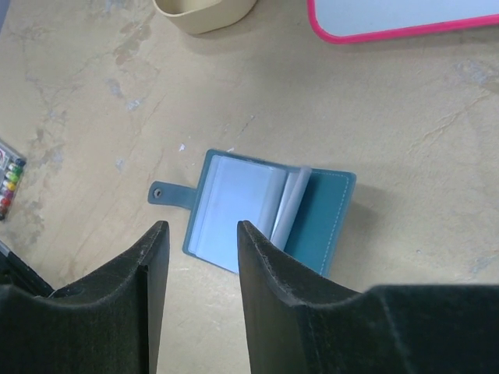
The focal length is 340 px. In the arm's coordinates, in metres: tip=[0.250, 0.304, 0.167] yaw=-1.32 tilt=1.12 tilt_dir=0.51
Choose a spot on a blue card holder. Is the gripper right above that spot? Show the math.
Blue card holder: pixel (310, 245)
Where the gripper would land: (293, 236)
Error right in the picture ~ 0.024 m
Error up in the picture ~ -0.008 m
Picture right, in the arm's axes = (cos(yaw), sin(yaw)) = (cos(-1.32), sin(-1.32)) = (0.248, -0.969)
Picture up, in the arm's axes = (-sin(yaw), cos(yaw)) = (0.969, 0.248)
Move = error right * picture right + error up * picture up = 0.024 * (0.248, -0.969) + (-0.008) * (0.969, 0.248) = (-0.002, -0.025) m
Goal = tip + move = (0.250, 0.304) + (-0.002, -0.025) = (0.248, 0.279) m
Distance to move = sqrt((-0.002)**2 + (-0.025)**2) = 0.025 m
Lined up (within 0.02 m)? 0.025 >= 0.02, so no
